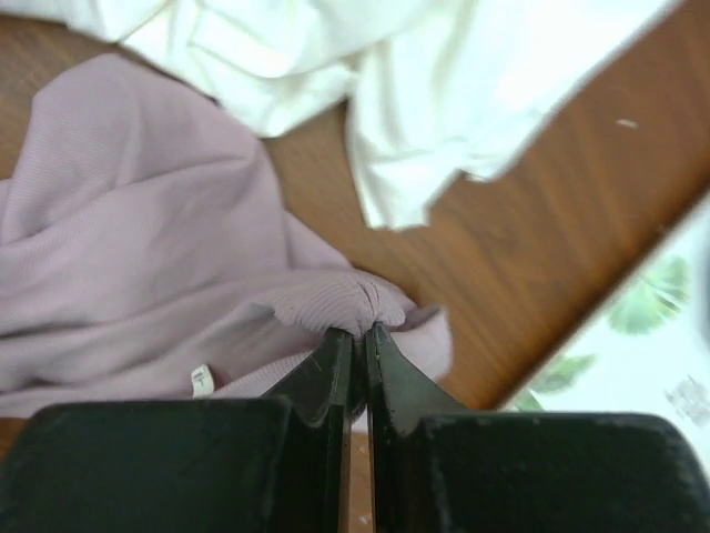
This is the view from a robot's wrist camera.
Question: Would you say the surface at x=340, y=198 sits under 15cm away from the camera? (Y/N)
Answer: N

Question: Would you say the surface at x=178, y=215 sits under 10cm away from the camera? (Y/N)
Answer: N

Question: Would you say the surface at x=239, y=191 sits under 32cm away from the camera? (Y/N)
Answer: Y

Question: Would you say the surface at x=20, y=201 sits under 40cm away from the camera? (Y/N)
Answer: Y

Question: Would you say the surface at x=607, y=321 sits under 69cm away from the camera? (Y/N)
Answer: Y

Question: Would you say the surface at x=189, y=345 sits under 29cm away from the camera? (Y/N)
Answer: Y

